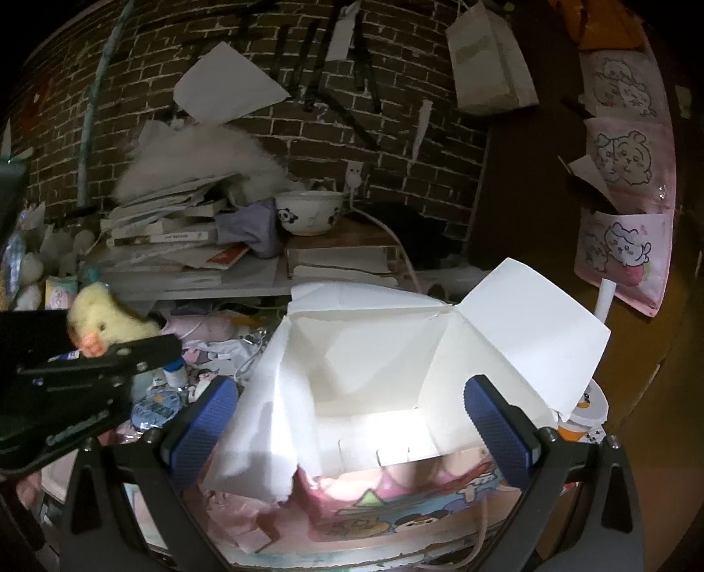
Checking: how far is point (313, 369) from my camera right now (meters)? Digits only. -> 0.241
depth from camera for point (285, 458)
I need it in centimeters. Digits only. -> 10.9
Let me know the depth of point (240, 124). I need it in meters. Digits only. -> 0.525
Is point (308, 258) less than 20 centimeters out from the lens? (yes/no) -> no
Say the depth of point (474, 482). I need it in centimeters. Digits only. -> 12.7
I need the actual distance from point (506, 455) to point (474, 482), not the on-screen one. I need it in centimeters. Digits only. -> 9.2
